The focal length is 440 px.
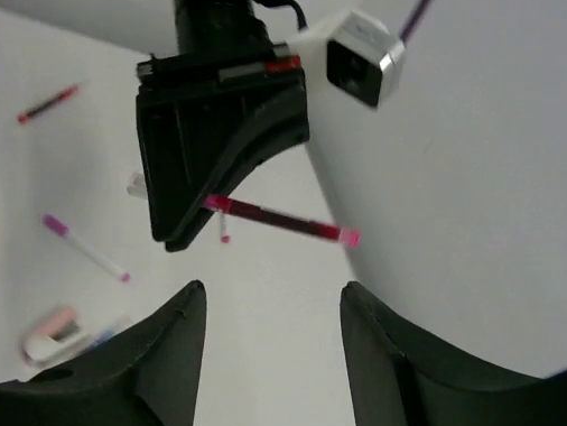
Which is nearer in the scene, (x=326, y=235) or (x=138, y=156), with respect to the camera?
(x=326, y=235)

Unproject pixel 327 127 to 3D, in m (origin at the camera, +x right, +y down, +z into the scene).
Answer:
(0.099, -0.192, 1.001)

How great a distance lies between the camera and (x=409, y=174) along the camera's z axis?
2.680 feet

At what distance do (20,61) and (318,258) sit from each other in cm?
54.6

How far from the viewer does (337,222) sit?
865 mm

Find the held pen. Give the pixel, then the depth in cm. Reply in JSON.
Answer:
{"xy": [279, 220], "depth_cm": 24.1}

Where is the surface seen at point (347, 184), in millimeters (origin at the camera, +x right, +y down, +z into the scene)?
(135, -59, 932)

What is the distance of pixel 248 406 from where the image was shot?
21.07 inches

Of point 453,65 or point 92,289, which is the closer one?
point 92,289

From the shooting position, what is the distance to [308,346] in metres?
0.640

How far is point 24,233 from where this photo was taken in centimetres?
50.1

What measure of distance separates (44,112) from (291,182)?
42.2cm

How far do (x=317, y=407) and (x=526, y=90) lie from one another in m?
0.558

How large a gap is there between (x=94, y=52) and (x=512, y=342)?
0.802 meters

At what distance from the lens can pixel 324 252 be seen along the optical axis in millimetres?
776

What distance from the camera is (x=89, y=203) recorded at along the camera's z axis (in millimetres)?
571

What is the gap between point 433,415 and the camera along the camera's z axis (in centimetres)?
6.3
